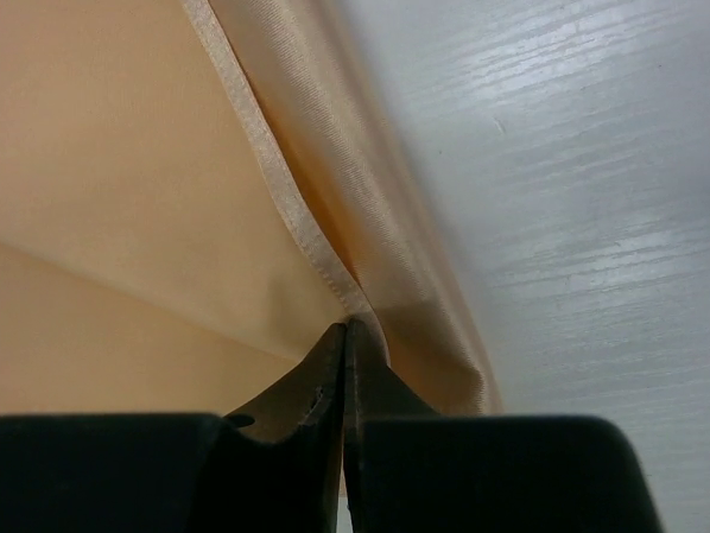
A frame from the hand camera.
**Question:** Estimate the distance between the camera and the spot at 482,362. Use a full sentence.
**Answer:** Seen from the camera, the spot at 482,362 lies at a depth of 143 mm.

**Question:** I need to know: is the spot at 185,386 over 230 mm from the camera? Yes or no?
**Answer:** no

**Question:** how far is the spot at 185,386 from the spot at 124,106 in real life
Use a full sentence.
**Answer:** The Euclidean distance from the spot at 124,106 to the spot at 185,386 measures 95 mm.

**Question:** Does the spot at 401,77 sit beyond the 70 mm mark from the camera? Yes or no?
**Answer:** yes

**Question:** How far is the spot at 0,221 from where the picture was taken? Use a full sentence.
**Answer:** In this image, the depth of the spot at 0,221 is roughly 164 mm.

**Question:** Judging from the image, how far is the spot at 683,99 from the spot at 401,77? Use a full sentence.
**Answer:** The spot at 683,99 and the spot at 401,77 sit about 73 mm from each other.

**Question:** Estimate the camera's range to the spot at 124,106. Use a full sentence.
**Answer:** Relative to the camera, the spot at 124,106 sits at a depth of 146 mm.

